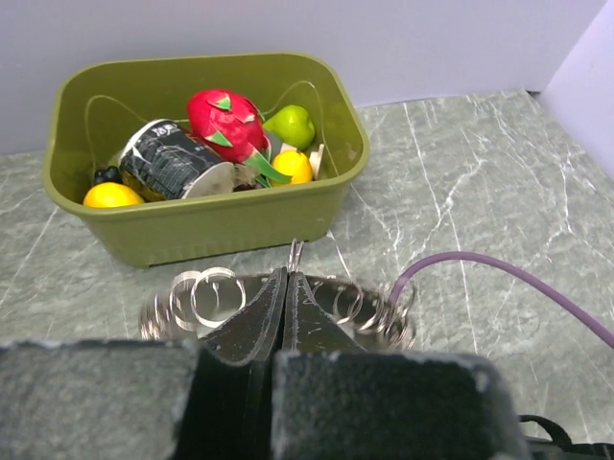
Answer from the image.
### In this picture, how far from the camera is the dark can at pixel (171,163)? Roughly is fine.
434 mm.

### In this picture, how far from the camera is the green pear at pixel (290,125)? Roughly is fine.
612 mm.

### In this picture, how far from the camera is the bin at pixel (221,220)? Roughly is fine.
460 mm.

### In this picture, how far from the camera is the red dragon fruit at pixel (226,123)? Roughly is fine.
498 mm.

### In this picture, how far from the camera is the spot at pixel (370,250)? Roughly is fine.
593 mm.

